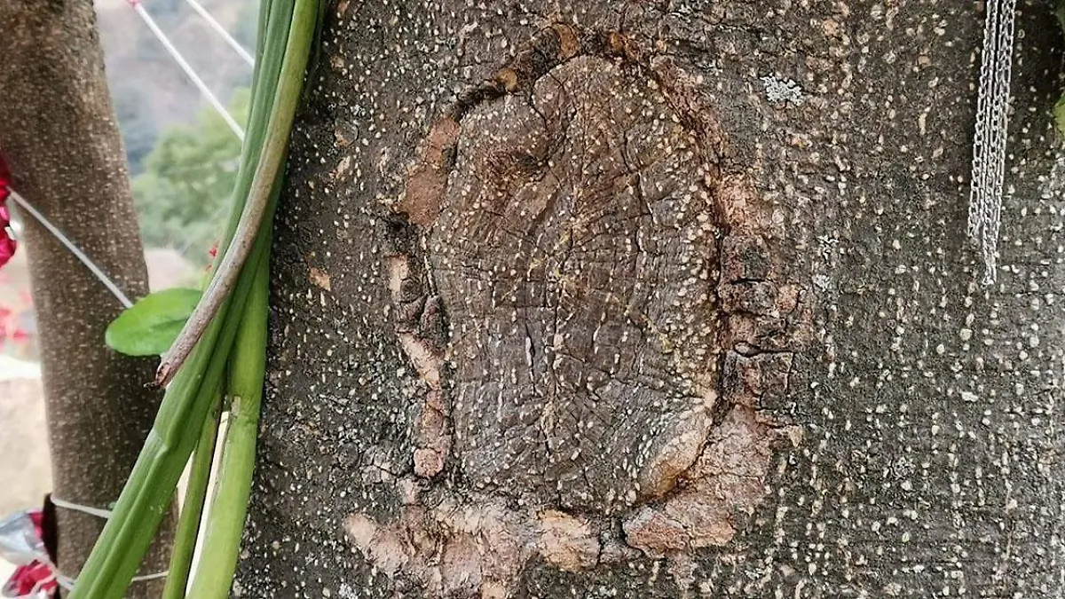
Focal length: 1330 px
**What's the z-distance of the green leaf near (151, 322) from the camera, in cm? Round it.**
Approximately 68cm.

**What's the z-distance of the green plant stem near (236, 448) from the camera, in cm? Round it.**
Approximately 55cm.

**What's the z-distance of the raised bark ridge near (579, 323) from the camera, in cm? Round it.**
Approximately 50cm.

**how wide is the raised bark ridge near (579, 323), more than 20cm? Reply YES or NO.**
NO.

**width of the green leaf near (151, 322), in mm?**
Close to 28mm.

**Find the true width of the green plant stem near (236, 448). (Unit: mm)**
12mm wide.

